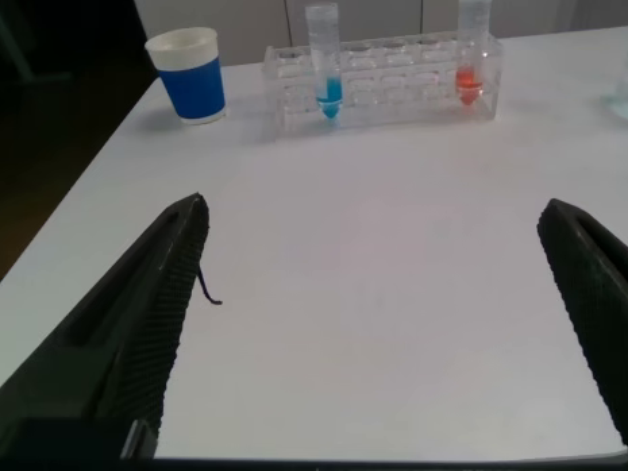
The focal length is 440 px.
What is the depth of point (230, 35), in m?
1.239
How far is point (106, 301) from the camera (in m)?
0.081
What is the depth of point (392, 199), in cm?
37.2
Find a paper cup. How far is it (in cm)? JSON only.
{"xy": [182, 50], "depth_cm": 44.8}
